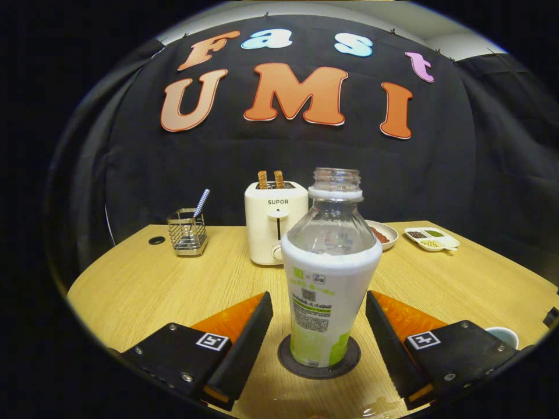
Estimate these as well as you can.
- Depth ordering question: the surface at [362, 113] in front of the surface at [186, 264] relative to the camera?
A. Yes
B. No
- B.
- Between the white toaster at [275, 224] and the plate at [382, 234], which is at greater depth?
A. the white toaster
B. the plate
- B.
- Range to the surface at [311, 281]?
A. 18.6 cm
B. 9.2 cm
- B.
